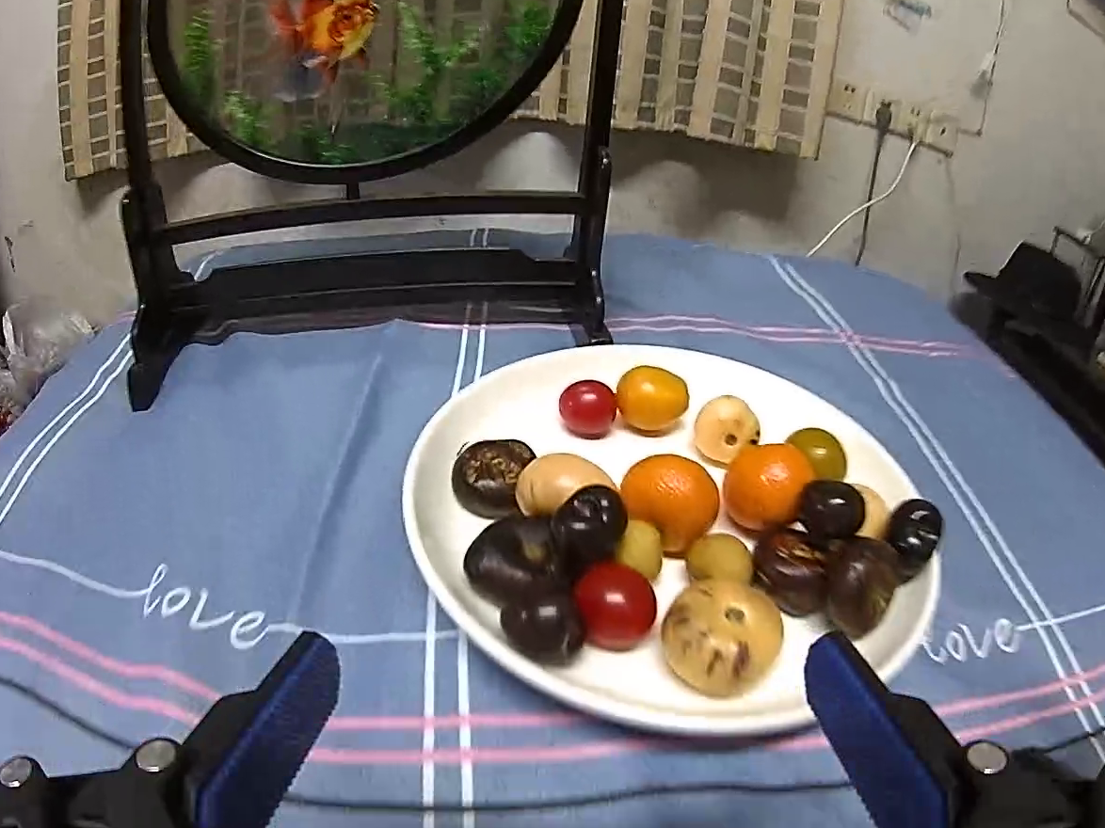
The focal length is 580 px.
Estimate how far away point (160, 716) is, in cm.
17.1
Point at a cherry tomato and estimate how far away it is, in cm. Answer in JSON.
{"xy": [614, 597], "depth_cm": 20.9}
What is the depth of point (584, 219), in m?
0.389
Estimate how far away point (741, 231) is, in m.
1.044
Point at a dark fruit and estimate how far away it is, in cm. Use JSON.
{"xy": [488, 469], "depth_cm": 26.5}
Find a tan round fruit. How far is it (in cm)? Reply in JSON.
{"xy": [723, 427], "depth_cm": 30.2}
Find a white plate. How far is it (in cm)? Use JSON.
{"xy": [629, 686], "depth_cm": 20.6}
